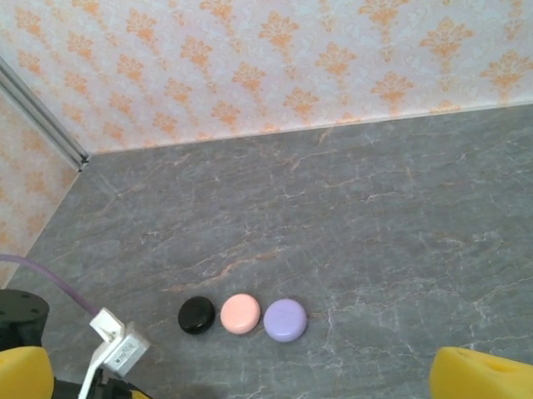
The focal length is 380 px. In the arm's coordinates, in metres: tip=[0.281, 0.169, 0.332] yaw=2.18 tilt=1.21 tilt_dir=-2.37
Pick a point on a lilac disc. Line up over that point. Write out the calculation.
Lilac disc: at (286, 316)
Where the gripper would land: below the picture
Gap right in the picture ≈ -0.068 m
Gap up in the picture ≈ 0.168 m
Picture right, in the arm's axes = (cos(yaw), sin(yaw)) = (cos(2.18), sin(2.18)) = (-0.572, 0.820)
Picture up, in the arm's axes = (-sin(yaw), cos(yaw)) = (-0.820, -0.572)
Move = gap right · picture right + gap up · picture up = -0.068 · (-0.572, 0.820) + 0.168 · (-0.820, -0.572) = (-0.099, -0.152) m
New position = tip + move = (0.281, 0.169) + (-0.099, -0.152) = (0.182, 0.017) m
Distance to move = √((-0.099)² + (-0.152)²) = 0.181 m
Lined up before the move (within 0.02 m)? 0.181 ≥ 0.02, so no
